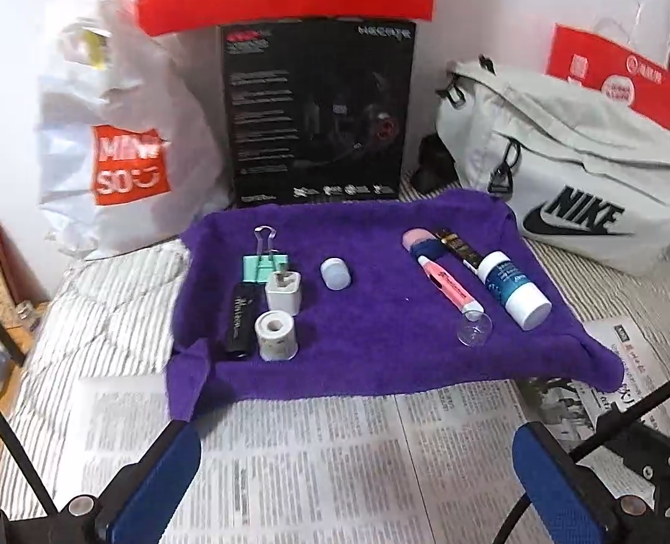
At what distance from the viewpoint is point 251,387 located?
257mm

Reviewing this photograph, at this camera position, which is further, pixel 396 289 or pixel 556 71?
pixel 556 71

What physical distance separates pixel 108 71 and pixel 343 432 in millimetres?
338

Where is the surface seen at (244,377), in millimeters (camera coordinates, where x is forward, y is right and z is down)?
(251, -63, 72)

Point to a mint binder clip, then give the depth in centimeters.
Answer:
[264,264], 36.0 centimeters

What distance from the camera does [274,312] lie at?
0.959 feet

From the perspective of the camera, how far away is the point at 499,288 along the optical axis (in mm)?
326

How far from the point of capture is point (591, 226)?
1.212 feet

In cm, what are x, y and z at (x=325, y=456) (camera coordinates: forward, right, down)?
(23.4, -0.8, 12.2)

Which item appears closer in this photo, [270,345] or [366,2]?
[270,345]

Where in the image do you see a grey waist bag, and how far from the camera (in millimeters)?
(580,165), 360 millimeters

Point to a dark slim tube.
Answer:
(456, 249)

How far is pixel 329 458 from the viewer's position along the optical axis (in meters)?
0.232

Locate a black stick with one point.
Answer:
(238, 323)

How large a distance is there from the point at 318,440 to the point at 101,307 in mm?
270

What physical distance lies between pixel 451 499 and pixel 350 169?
0.376m

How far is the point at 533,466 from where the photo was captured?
0.085 metres

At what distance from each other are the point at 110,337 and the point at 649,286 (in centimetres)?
63.0

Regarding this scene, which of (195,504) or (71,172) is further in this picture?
(71,172)

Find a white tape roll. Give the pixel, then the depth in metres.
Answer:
(275,337), 0.273 metres

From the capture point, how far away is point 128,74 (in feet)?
0.860

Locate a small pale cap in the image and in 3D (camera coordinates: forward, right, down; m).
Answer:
[335,275], at (0.346, 0.001, 0.003)

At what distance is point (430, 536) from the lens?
18.6cm
